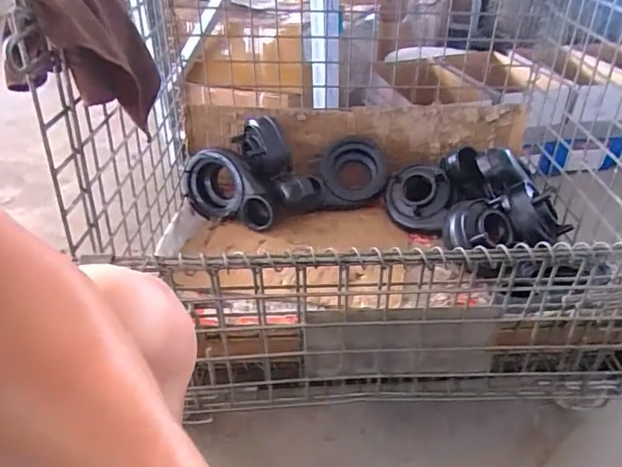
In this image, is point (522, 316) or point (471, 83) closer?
point (522, 316)

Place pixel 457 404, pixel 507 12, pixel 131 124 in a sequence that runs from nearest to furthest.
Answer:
1. pixel 131 124
2. pixel 457 404
3. pixel 507 12

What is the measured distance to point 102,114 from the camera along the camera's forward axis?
24.17 inches

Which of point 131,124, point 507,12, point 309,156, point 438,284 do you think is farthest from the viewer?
point 507,12

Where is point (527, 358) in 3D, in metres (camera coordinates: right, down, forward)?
(0.288, 0.166, 0.629)

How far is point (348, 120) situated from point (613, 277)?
0.614 metres

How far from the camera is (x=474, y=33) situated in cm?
221.3

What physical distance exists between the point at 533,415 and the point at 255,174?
2.199ft

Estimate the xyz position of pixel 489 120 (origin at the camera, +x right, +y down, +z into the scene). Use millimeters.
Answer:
(379, -239, 1009)

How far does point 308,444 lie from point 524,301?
0.429 m

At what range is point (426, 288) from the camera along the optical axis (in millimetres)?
571

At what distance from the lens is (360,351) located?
619mm

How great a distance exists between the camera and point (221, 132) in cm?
107.1

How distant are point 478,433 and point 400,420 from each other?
12.6cm

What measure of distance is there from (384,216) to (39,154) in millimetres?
1300

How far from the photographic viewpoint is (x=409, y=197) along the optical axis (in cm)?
96.7

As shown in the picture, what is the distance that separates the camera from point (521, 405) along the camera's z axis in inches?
31.46

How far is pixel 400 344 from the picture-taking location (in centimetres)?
61.2

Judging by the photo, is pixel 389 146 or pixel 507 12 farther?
pixel 507 12

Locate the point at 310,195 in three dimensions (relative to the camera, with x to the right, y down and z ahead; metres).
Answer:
(0.000, -0.078, 1.007)

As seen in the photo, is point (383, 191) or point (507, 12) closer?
point (383, 191)

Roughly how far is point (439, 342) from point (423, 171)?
434 mm

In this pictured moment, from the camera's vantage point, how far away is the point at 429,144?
1060mm
